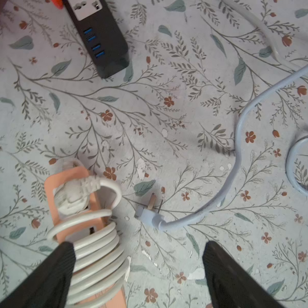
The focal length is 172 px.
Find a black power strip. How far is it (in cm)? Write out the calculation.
Pixel: (100, 34)
Opposite edges: (81, 40), (116, 23)
Apparent size = √((116 - 81)² + (40 - 23)²) = 39 px
True size ≈ 4.8 cm
Distance = focal length × true size / apparent size = 172 × 4.8 / 39 = 21.2 cm
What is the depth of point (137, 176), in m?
0.236
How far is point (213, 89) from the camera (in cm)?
24.5
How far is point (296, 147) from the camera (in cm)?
24.3
